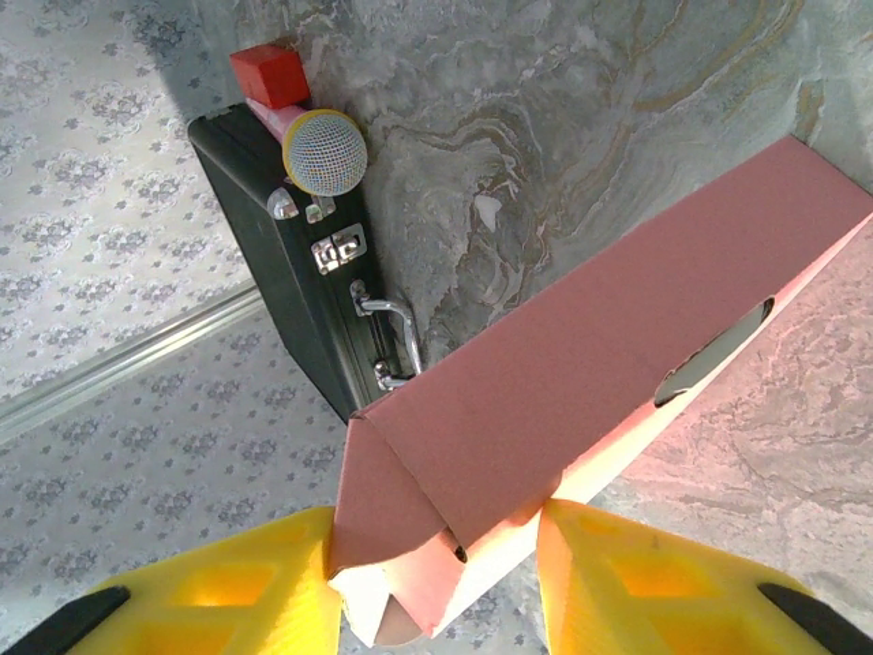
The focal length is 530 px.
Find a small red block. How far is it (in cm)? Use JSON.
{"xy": [269, 77], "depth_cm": 35.1}
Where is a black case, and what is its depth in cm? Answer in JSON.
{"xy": [293, 273], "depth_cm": 39.2}
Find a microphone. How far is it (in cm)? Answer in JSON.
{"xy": [325, 149], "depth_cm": 30.9}
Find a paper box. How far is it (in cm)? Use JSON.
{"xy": [615, 341], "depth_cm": 9.9}
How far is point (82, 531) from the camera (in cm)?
69.8
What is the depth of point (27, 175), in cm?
54.8
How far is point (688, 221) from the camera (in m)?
0.116
